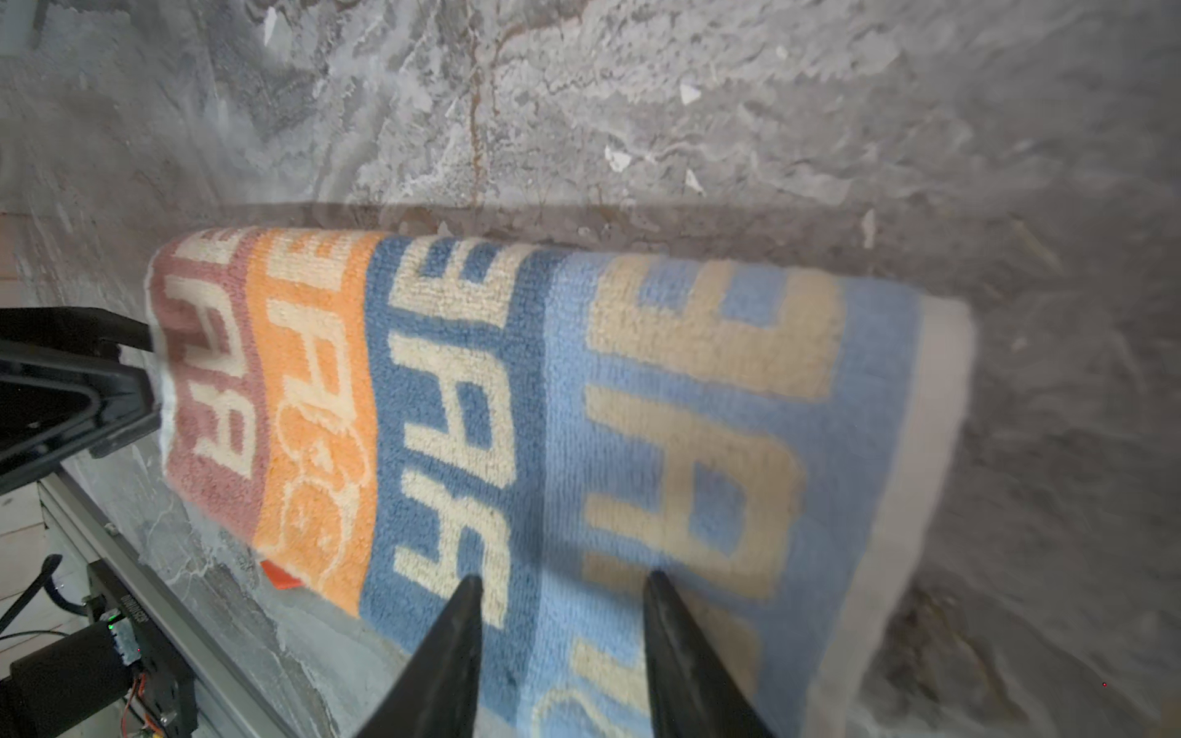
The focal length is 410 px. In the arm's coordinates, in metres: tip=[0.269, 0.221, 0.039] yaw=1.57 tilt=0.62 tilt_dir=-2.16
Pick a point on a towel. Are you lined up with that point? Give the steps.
Towel: pixel (555, 421)
Spot straight below the gripper: (572, 581)
Gap right in the picture ≈ -0.003 m
Gap up in the picture ≈ 0.038 m
Picture right, in the arm's axes = (cos(yaw), sin(yaw)) = (cos(1.57), sin(1.57)) = (0.001, 1.000)
Picture up, in the arm's axes = (-sin(yaw), cos(yaw)) = (-1.000, 0.001)
Move = gap right × picture right + gap up × picture up = -0.003 × (0.001, 1.000) + 0.038 × (-1.000, 0.001) = (-0.038, -0.003) m
Target = tip + move = (0.269, 0.221) + (-0.038, -0.003) = (0.231, 0.218) m
Length of the move = √((-0.038)² + (-0.003)²) = 0.038 m
Lined up (within 0.02 m)? 0.038 ≥ 0.02, so no
